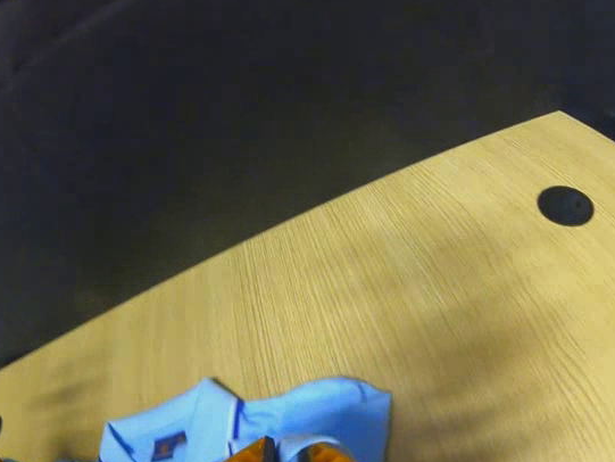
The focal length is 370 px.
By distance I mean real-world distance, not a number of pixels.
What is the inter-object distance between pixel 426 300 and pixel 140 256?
0.284 meters

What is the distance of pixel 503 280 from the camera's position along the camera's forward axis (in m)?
0.244

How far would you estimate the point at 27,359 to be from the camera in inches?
16.15

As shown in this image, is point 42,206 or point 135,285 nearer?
point 42,206

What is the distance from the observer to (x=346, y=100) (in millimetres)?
287

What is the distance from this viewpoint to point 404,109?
1.011 ft

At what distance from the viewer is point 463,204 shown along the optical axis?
1.034ft

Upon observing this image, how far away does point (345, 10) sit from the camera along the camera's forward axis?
22.2 centimetres

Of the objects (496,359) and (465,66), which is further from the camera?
(465,66)

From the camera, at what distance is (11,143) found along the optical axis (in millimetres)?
212

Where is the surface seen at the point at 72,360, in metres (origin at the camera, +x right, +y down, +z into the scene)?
(-0.299, 0.176, 0.368)

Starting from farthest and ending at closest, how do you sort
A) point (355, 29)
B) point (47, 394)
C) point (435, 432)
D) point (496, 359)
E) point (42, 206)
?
point (47, 394), point (42, 206), point (355, 29), point (496, 359), point (435, 432)

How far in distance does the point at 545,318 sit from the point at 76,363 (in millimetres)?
490

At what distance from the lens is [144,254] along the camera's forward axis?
1.166 ft

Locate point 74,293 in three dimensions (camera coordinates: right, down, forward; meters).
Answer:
(-0.273, 0.074, 0.362)

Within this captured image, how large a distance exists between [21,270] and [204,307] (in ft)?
0.709

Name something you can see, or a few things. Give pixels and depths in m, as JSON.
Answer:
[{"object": "shirt", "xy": [254, 423], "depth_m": 0.229}, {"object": "collar", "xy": [185, 435], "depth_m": 0.234}]

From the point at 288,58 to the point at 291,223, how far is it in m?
0.195
